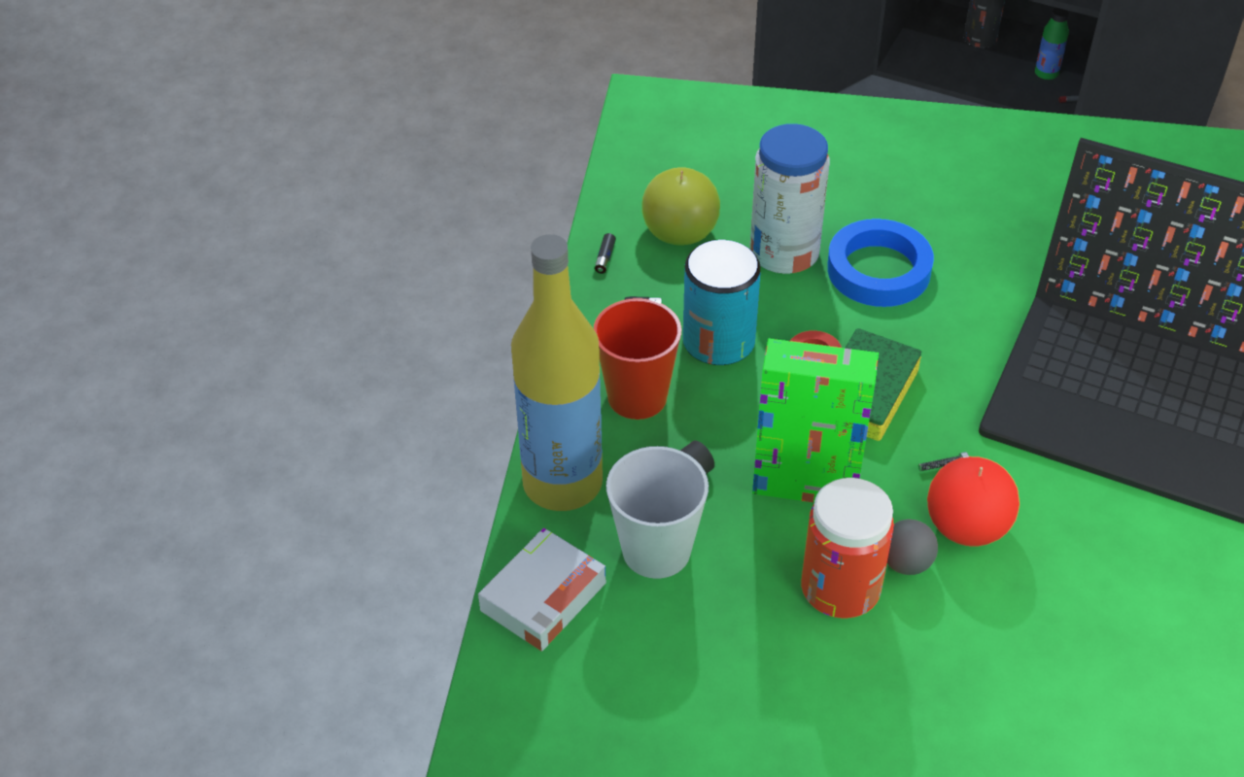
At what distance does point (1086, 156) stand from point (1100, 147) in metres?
0.02

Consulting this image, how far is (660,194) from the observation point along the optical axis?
1.70m

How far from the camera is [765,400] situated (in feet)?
4.65

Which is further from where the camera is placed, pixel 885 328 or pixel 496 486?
pixel 496 486

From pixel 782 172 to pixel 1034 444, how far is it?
364 millimetres

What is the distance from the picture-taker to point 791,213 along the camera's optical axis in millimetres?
1645

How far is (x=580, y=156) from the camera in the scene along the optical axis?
3000 mm

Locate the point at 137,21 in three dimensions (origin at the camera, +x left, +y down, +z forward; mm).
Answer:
(992, -751, 3298)

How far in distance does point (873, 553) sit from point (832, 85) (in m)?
1.90

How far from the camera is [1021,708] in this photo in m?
1.36

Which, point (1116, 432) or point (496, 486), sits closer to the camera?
point (1116, 432)

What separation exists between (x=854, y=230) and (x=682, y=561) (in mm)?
470

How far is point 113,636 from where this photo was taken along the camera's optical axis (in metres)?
2.30

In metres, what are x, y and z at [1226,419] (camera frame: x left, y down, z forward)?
(-0.584, 0.030, 1.557)

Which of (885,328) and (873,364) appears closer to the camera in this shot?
(873,364)

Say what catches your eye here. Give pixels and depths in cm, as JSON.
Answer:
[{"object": "bolt", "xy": [940, 462], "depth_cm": 152.9}, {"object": "laptop", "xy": [1136, 333], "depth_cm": 163.5}]

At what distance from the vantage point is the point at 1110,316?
164.9 centimetres

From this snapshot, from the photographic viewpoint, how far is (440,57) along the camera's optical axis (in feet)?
10.53
